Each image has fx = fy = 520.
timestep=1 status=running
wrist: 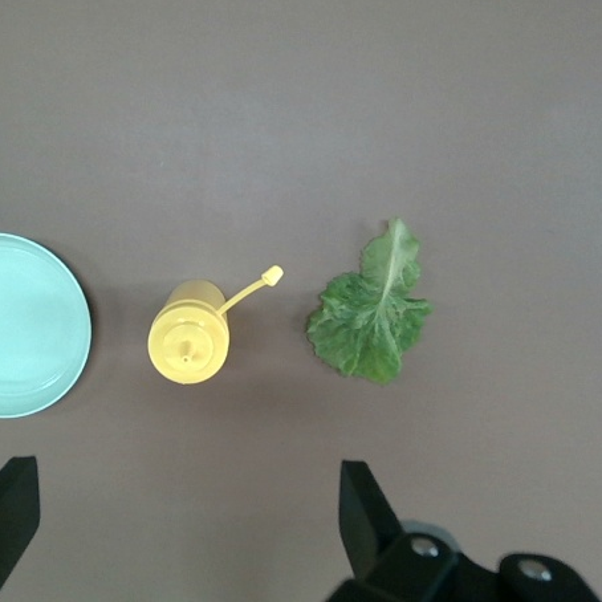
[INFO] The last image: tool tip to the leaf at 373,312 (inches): 16
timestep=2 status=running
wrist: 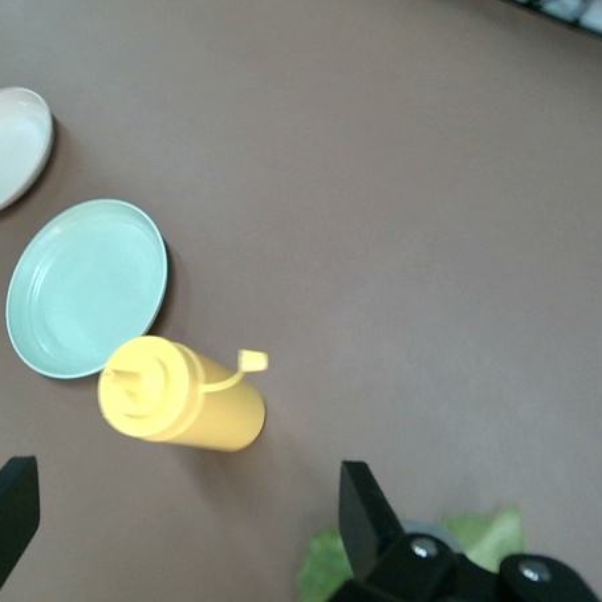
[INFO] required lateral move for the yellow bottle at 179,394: left
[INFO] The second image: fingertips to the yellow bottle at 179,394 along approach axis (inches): 5
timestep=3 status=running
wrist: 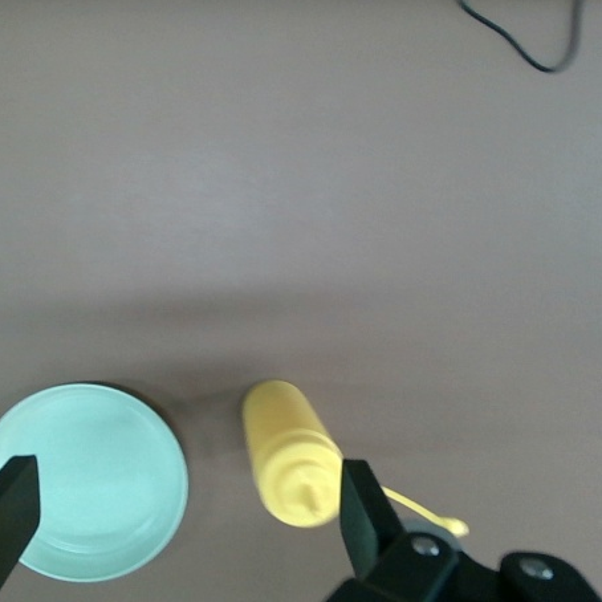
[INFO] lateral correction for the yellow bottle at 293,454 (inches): 2 right
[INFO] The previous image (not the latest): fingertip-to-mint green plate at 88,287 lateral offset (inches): 5 left
